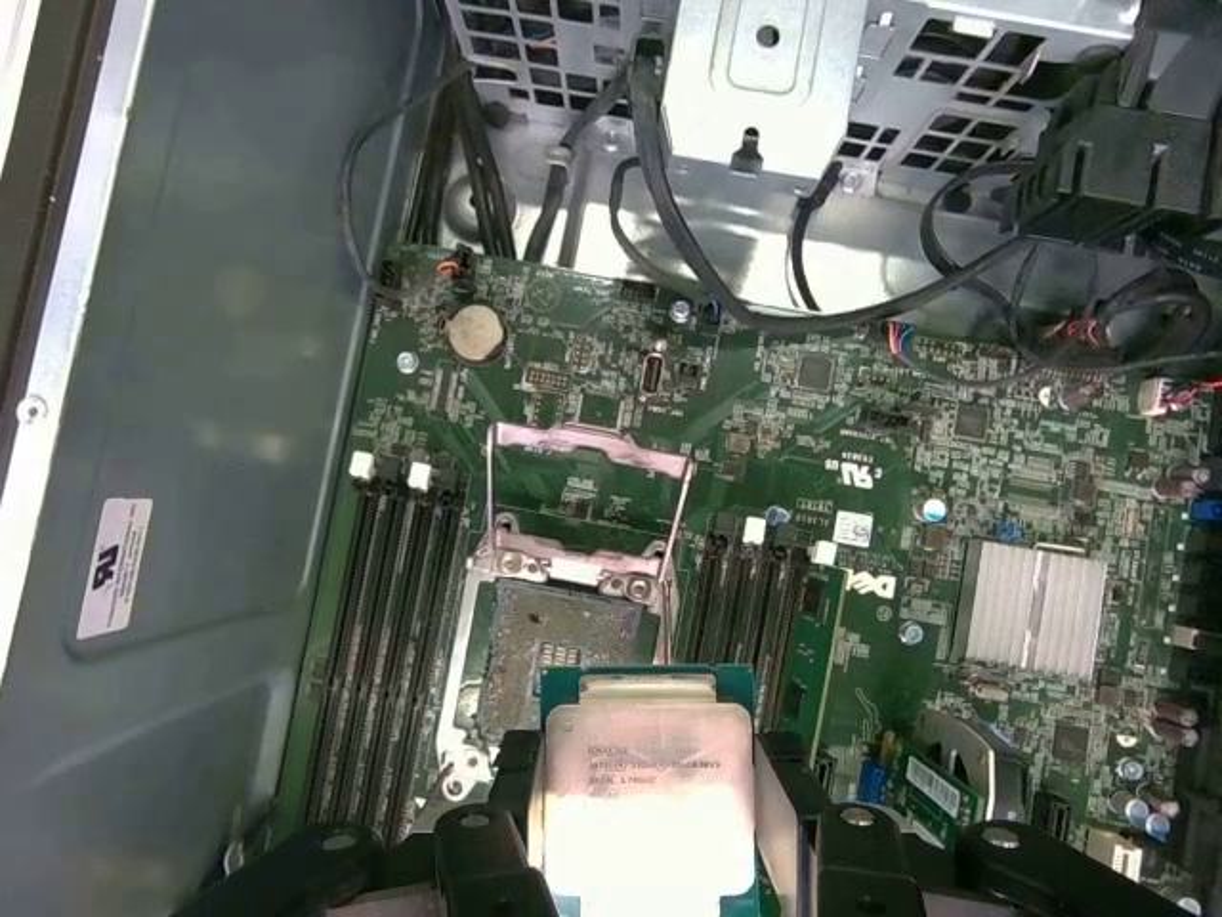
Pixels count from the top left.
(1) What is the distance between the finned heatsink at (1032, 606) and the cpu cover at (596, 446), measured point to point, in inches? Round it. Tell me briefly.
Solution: That's roughly 6 in.
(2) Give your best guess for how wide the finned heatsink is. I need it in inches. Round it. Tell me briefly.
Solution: 2 in
